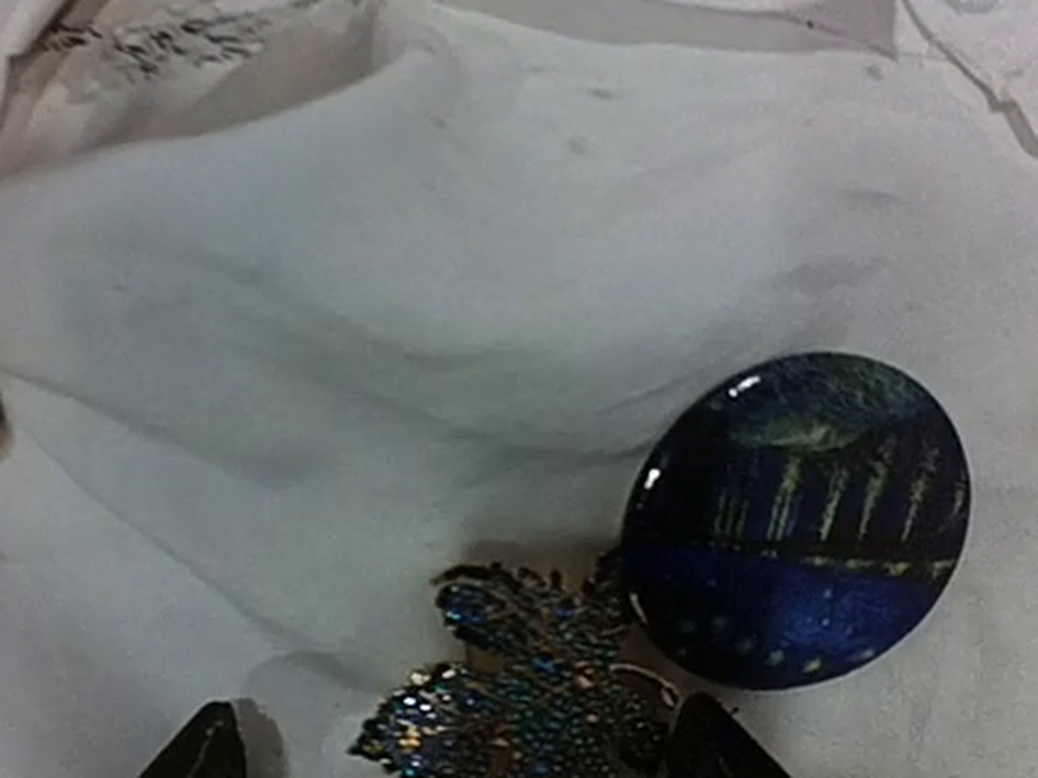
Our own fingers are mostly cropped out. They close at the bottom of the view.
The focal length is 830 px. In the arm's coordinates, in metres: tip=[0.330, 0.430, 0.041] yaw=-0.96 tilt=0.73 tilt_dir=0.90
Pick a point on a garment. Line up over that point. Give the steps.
Garment: pixel (650, 113)
Spot straight below the gripper: (456, 741)
Gap right in the image ≈ 0.028 m
Gap up in the image ≈ 0.080 m
Image right, in the arm's axes = (cos(yaw), sin(yaw)) = (cos(-0.96), sin(-0.96)) = (0.574, -0.819)
Image up, in the arm's axes = (-sin(yaw), cos(yaw)) = (0.819, 0.574)
Move = gap right × image right + gap up × image up = 0.028 × (0.574, -0.819) + 0.080 × (0.819, 0.574) = (0.082, 0.023) m
New position = tip + move = (0.330, 0.430) + (0.082, 0.023) = (0.412, 0.453) m
Distance to move = √(0.082² + 0.023²) = 0.085 m
Lined up to begin with (within 0.02 m)? 0.085 ≥ 0.02, so no
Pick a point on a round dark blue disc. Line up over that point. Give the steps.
Round dark blue disc: pixel (796, 514)
Spot straight below the gripper: (456, 741)
Gap right in the image ≈ 0.042 m
Gap up in the image ≈ 0.027 m
Image right, in the arm's axes = (cos(yaw), sin(yaw)) = (cos(-0.96), sin(-0.96)) = (0.574, -0.819)
Image up, in the arm's axes = (-sin(yaw), cos(yaw)) = (0.819, 0.574)
Move = gap right × image right + gap up × image up = 0.042 × (0.574, -0.819) + 0.027 × (0.819, 0.574) = (0.046, -0.019) m
New position = tip + move = (0.330, 0.430) + (0.046, -0.019) = (0.376, 0.411) m
Distance to move = √(0.046² + (-0.019)²) = 0.050 m
Lined up to begin with (within 0.02 m)? 0.050 ≥ 0.02, so no
